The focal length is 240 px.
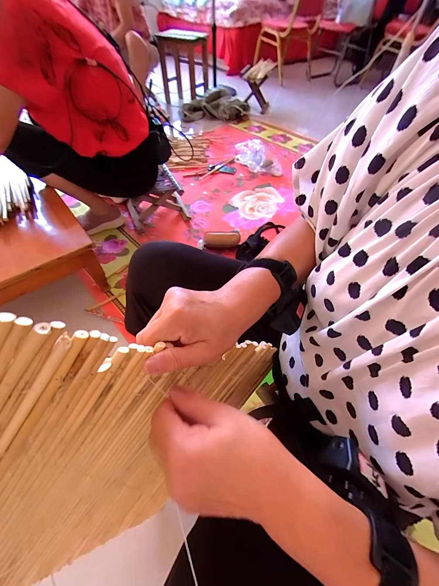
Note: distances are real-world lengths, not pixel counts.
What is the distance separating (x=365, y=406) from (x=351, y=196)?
0.681 ft

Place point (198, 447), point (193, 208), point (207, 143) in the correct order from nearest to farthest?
1. point (198, 447)
2. point (193, 208)
3. point (207, 143)

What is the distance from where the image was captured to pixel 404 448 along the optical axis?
7.93 inches

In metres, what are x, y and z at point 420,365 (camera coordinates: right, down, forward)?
(0.150, 0.054, 0.182)

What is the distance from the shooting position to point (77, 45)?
0.645 m

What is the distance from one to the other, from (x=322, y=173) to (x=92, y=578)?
0.845 metres

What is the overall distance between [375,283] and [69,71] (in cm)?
90.8

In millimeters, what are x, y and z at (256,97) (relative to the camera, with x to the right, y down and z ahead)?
(294, -1562, 1945)

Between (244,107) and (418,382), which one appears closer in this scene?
(418,382)

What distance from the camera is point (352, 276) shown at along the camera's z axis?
233 mm

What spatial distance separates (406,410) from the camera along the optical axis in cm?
19.3

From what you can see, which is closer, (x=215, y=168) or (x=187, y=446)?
(x=187, y=446)

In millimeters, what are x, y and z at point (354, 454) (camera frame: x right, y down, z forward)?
(117, 140, 212)

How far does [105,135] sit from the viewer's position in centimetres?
75.3

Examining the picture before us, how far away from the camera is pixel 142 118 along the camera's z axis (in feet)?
2.713

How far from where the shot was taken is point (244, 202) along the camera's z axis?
1.242 meters

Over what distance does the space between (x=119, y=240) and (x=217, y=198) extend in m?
0.533

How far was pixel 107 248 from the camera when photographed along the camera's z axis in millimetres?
1009

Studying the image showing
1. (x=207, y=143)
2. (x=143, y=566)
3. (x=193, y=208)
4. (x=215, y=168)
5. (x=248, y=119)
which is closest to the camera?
(x=143, y=566)

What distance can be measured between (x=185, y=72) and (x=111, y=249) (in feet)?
5.919

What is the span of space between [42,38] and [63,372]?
2.804ft

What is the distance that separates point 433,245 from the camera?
166mm

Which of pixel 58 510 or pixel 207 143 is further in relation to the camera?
pixel 207 143
